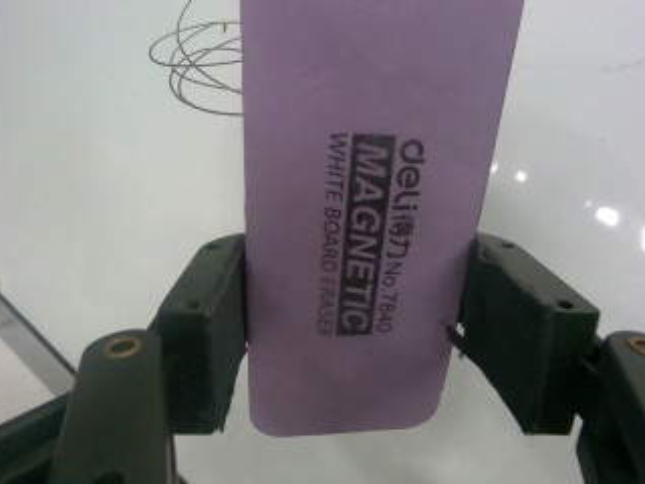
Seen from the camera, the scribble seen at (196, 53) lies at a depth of 206 mm.
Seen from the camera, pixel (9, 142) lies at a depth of 239 mm.
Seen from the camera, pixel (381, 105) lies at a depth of 80 mm.
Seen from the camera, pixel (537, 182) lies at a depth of 158 mm.
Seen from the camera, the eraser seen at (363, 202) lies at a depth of 86 mm.
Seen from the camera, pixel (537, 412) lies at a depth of 72 mm.
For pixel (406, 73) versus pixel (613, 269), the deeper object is pixel (613, 269).
